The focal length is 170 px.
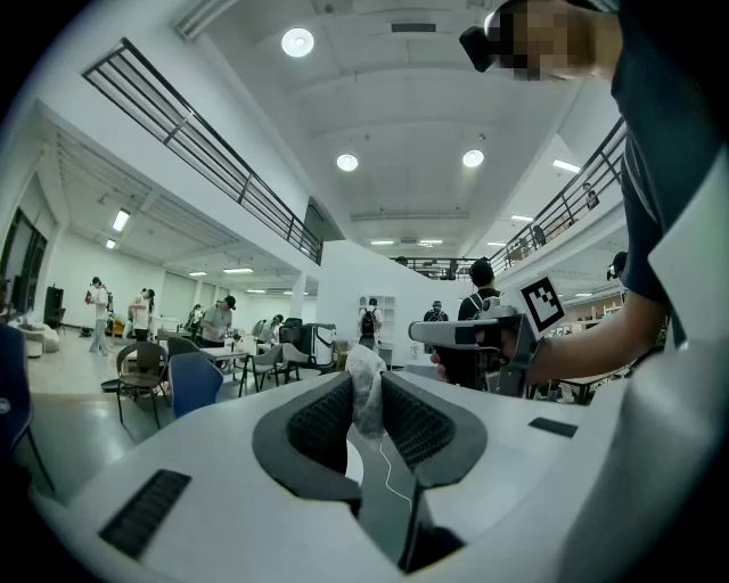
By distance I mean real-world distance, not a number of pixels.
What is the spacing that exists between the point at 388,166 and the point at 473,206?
4173 millimetres

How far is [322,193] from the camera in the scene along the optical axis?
17.863 feet

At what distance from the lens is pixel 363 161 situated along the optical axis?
4.851 m

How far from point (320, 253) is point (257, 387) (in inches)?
188.40

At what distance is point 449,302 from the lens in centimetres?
459.0

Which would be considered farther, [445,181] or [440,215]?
[440,215]

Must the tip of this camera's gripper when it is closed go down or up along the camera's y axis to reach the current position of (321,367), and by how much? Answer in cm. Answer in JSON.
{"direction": "down", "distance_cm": 176.1}

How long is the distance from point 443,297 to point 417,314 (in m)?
0.925

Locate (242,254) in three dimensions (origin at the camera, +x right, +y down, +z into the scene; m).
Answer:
(-3.284, -0.871, 3.945)

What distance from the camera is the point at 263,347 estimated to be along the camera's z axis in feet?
11.627

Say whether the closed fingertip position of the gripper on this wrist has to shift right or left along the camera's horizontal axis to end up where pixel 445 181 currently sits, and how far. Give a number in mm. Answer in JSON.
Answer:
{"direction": "right", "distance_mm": 2924}

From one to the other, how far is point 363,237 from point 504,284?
290.87 inches

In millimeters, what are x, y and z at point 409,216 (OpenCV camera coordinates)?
(2081, -3341, 7658)

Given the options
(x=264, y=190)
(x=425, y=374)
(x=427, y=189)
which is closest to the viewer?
(x=425, y=374)

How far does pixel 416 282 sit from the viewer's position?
15.920ft

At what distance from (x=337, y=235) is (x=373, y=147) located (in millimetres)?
4569

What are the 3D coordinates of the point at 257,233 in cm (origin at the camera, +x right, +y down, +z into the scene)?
(-209.0, -103.6, 293.6)

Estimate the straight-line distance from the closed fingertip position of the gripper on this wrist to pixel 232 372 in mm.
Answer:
3734

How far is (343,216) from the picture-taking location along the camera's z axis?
7.516m

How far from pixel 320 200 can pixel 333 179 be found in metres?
1.025

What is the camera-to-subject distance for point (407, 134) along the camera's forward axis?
3820 mm

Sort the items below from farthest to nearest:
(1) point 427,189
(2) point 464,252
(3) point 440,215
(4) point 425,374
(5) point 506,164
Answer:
(2) point 464,252, (3) point 440,215, (1) point 427,189, (5) point 506,164, (4) point 425,374

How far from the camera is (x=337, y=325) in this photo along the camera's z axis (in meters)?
4.937

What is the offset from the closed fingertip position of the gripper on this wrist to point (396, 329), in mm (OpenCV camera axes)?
(851, 1113, 4456)

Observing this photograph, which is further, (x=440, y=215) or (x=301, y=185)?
(x=440, y=215)

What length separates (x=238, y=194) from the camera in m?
2.490
